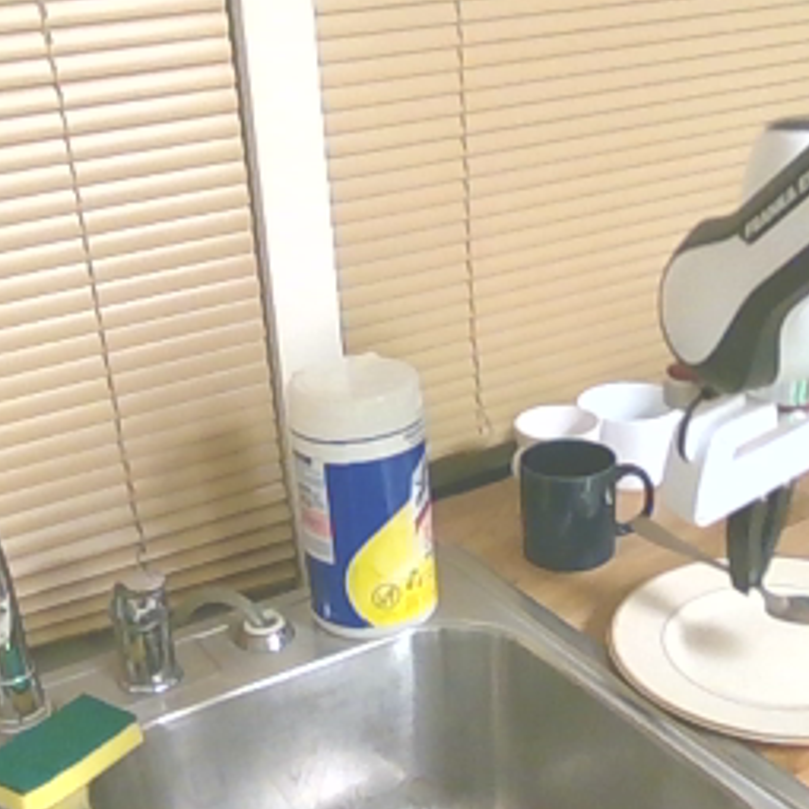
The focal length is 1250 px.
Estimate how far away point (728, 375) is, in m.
0.699
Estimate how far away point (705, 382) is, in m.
0.716
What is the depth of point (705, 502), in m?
0.831
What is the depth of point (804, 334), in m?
0.684
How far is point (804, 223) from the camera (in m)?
0.616
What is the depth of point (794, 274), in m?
0.628
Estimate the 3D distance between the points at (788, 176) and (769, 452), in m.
0.276
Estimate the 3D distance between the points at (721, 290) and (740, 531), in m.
0.288
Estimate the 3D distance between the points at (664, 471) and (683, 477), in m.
0.016
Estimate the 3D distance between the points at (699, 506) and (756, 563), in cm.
12.1
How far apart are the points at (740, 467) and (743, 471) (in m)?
0.006
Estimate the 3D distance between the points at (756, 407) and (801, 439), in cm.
6.7
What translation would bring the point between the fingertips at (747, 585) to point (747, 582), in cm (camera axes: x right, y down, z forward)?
-0.3, -0.4, -1.2
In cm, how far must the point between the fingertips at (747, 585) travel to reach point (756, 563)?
3.4
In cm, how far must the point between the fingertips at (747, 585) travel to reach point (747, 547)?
4.5
